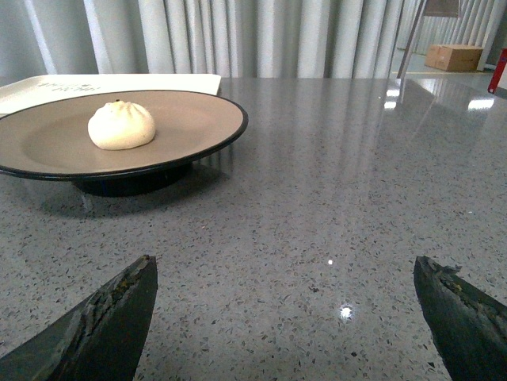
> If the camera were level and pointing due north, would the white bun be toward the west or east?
west
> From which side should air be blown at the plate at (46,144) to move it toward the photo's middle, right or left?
left
